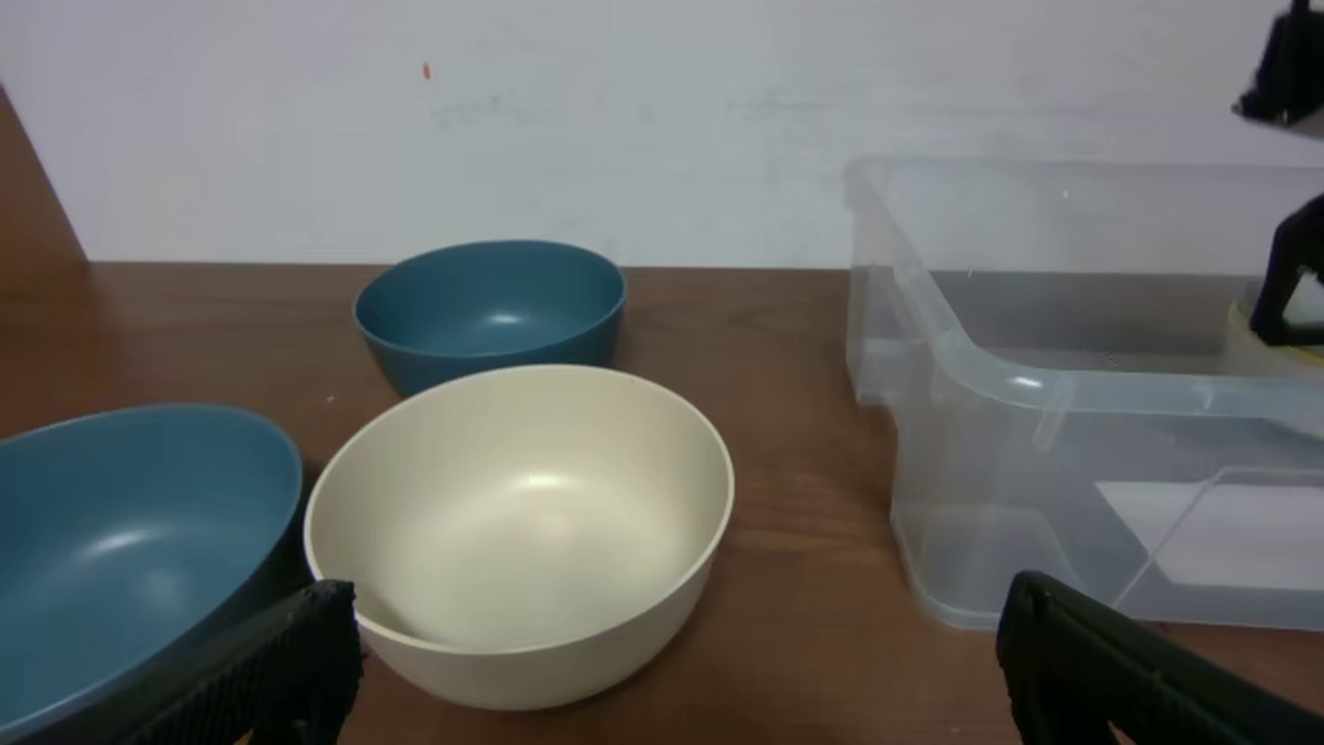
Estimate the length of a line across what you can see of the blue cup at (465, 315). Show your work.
Physical span ≈ 15.9 cm
Endpoints: (363, 331), (625, 291)
Span in pixels = √((625 - 363)² + (331 - 291)²) = 265 px
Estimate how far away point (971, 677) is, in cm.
26.2
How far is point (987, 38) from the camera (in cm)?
49.6
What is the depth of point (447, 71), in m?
0.521
